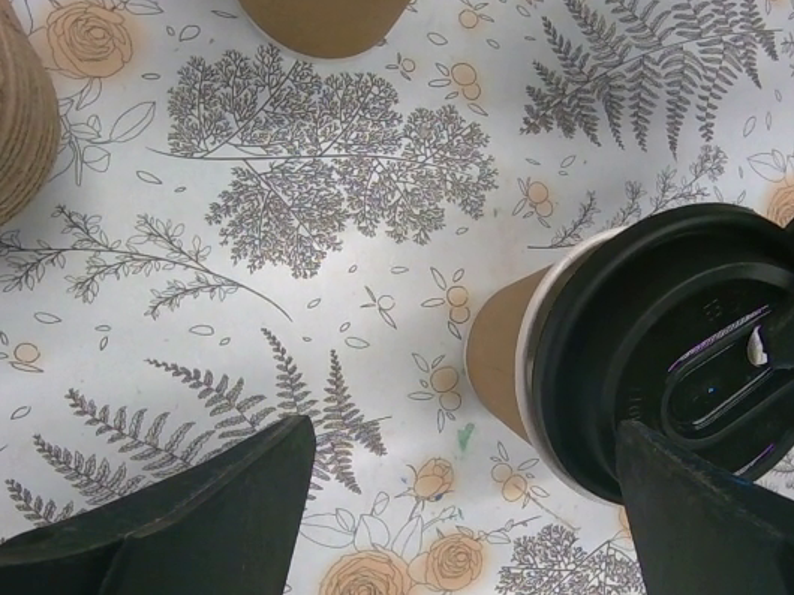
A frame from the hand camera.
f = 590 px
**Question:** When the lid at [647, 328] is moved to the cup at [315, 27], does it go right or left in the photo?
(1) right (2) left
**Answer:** 2

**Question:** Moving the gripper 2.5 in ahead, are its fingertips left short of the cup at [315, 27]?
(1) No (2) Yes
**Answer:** 2

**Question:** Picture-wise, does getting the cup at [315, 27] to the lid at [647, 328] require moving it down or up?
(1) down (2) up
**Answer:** 1

